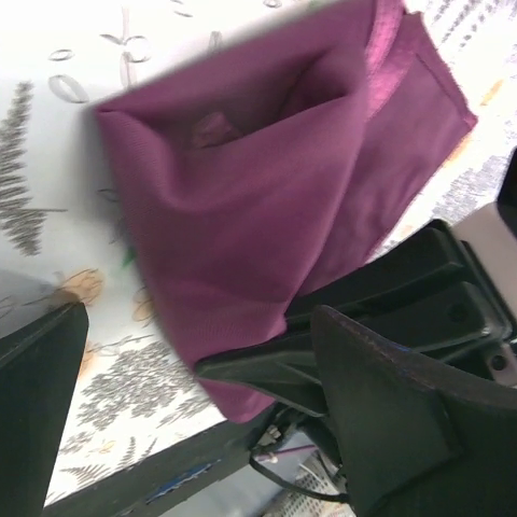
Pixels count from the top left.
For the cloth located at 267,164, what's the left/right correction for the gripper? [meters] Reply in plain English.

The horizontal offset in the image from the tool tip to the cloth located at 267,164 is 0.021 m right.

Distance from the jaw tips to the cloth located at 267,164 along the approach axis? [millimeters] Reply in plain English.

To be level with the cloth located at 267,164, the gripper must still advance 18 mm.

